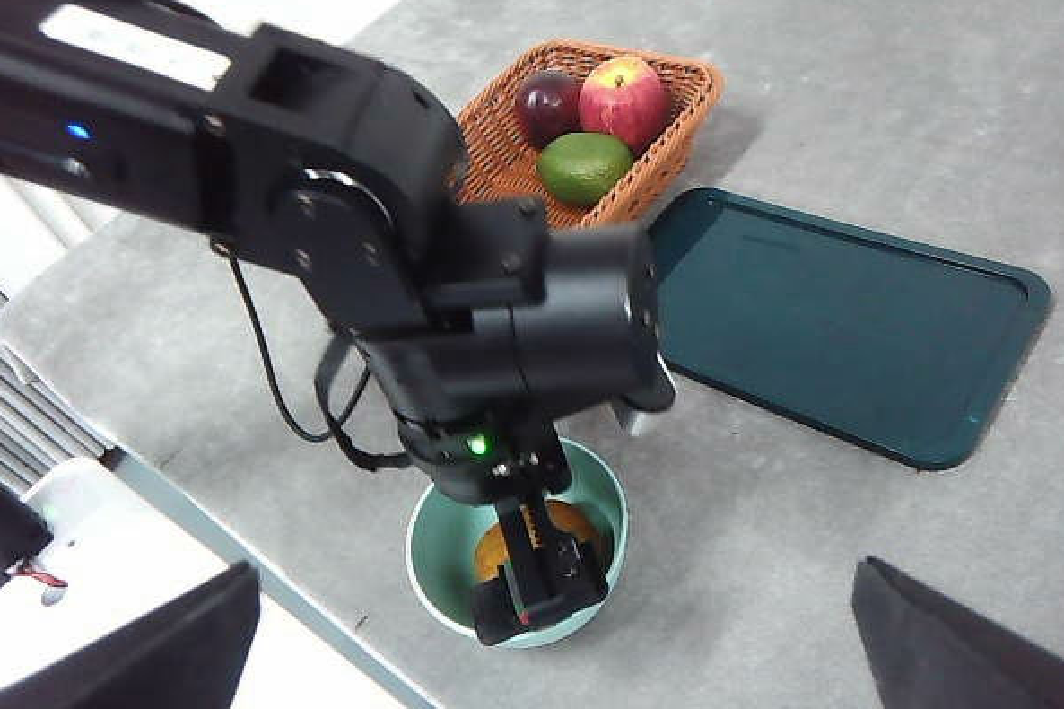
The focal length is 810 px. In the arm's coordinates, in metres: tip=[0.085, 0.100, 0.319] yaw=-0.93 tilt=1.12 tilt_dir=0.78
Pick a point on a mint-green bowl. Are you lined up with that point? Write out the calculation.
Mint-green bowl: at (444, 532)
Going straight down, the gripper lands: below the image
Error right in the image ~ -0.134 m
Error up in the image ~ 0.182 m
Image right, in the arm's axes = (cos(yaw), sin(yaw)) = (cos(-0.93), sin(-0.93)) = (0.598, -0.802)
Image up, in the arm's axes = (-sin(yaw), cos(yaw)) = (0.802, 0.598)
Move = error right * image right + error up * image up = -0.134 * (0.598, -0.802) + 0.182 * (0.802, 0.598) = (0.066, 0.216) m
Target = tip + move = (0.085, 0.100) + (0.066, 0.216) = (0.151, 0.316) m
Distance to move = sqrt(0.066**2 + 0.216**2) = 0.226 m
Lined up (within 0.02 m)? 0.226 >= 0.02, so no
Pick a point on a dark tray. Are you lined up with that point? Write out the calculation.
Dark tray: at (883, 340)
Going straight down, the gripper lands: below the image
Error right in the image ~ 0.133 m
Error up in the image ~ 0.302 m
Image right, in the arm's axes = (cos(yaw), sin(yaw)) = (cos(-0.93), sin(-0.93)) = (0.598, -0.802)
Image up, in the arm's axes = (-sin(yaw), cos(yaw)) = (0.802, 0.598)
Move = error right * image right + error up * image up = 0.133 * (0.598, -0.802) + 0.302 * (0.802, 0.598) = (0.322, 0.074) m
Target = tip + move = (0.085, 0.100) + (0.322, 0.074) = (0.407, 0.174) m
Distance to move = sqrt(0.322**2 + 0.074**2) = 0.330 m
Lined up (within 0.02 m)? 0.330 >= 0.02, so no
